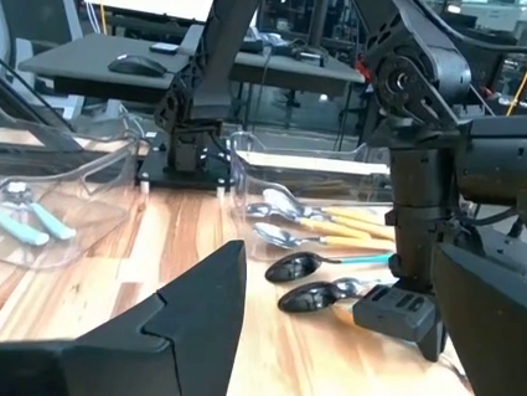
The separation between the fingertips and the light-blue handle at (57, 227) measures 42 centimeters.
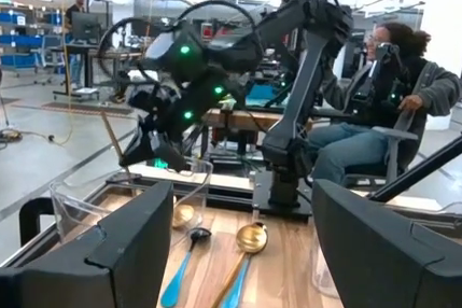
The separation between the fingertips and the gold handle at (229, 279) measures 43 centimeters.
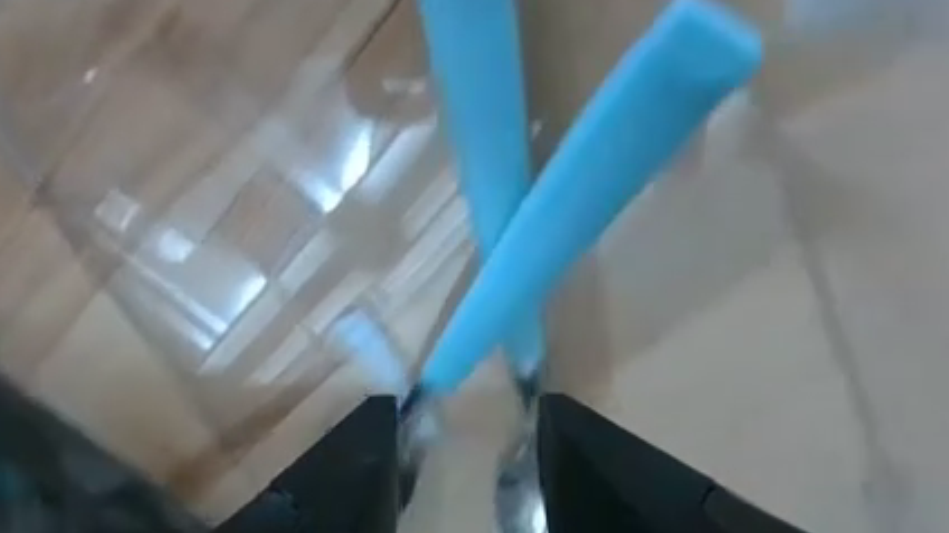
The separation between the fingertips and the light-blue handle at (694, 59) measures 8 centimeters.
